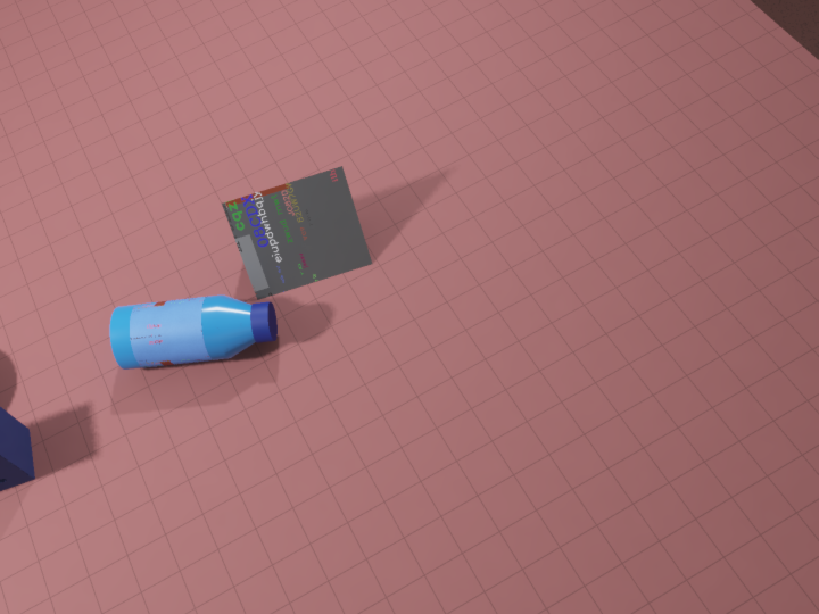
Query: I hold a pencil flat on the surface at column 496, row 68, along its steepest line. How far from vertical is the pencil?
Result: 90°
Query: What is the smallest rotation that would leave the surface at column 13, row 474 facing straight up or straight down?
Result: 90°
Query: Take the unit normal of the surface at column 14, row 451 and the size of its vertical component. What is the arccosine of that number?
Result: 90°
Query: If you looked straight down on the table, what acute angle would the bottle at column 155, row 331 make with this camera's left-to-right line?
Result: 4°
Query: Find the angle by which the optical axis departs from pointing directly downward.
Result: 30°
